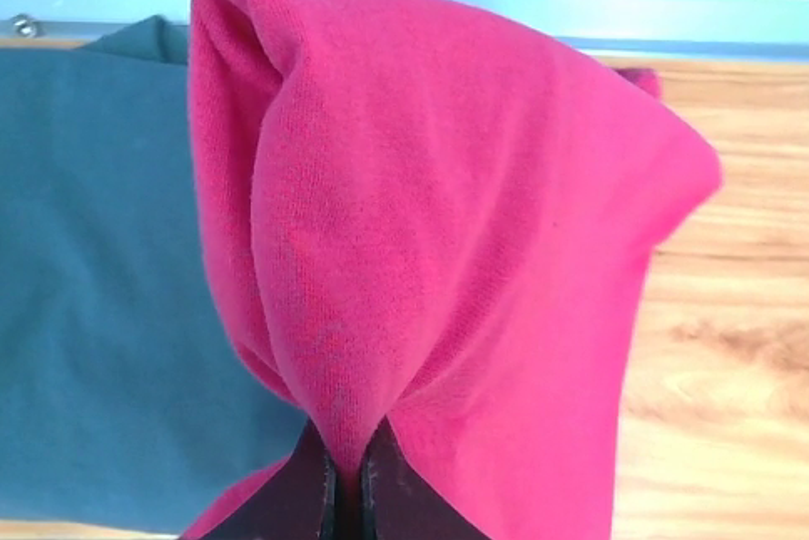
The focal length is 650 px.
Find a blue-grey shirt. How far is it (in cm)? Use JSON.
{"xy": [61, 270], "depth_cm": 28.0}
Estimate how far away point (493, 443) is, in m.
0.199
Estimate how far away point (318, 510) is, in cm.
8.9
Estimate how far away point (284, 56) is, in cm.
13.0
